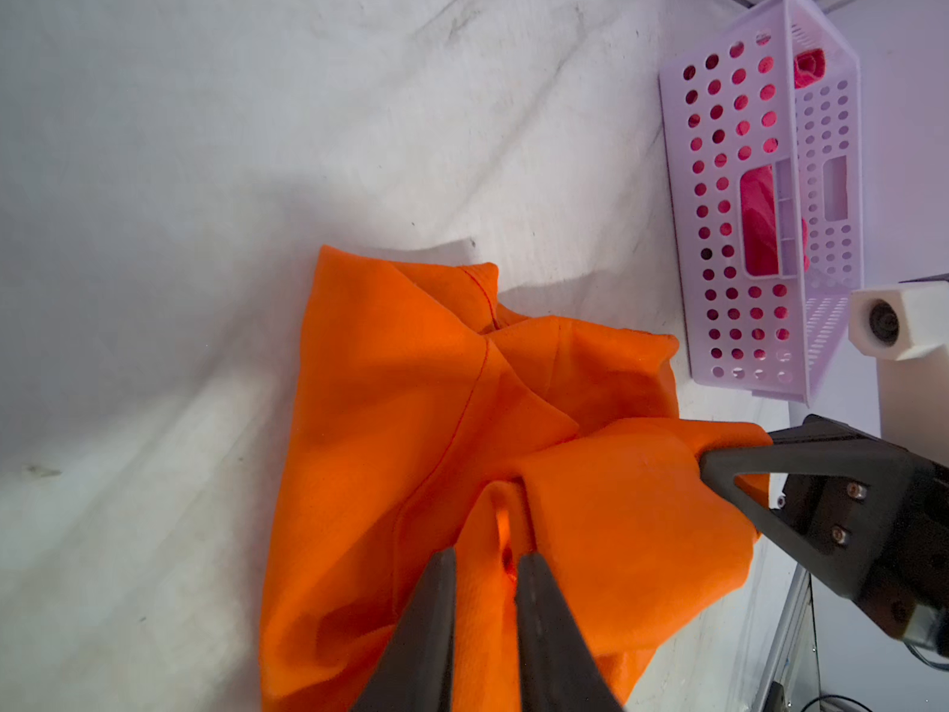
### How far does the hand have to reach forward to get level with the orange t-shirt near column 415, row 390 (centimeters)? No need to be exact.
6 centimeters

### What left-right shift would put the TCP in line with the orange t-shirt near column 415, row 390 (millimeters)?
28 millimeters left

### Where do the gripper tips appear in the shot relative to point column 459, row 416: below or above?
below

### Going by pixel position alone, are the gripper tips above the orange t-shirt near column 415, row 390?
no

